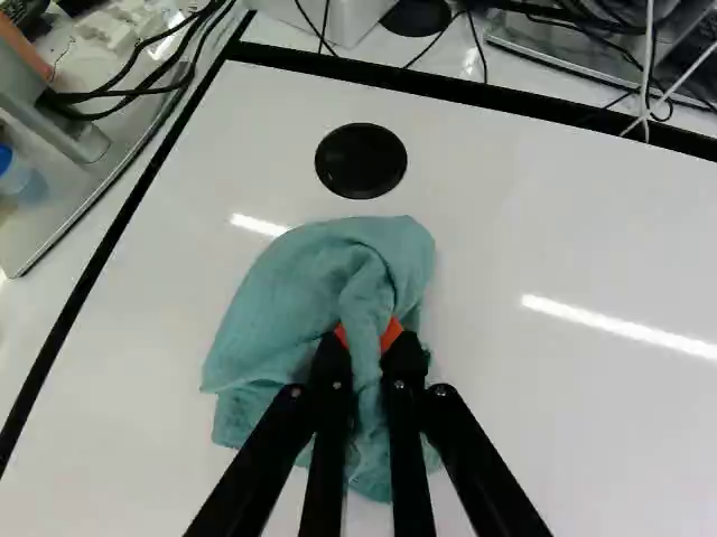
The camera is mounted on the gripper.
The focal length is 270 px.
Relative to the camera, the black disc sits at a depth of 25.8 cm.
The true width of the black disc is 9.0 cm.
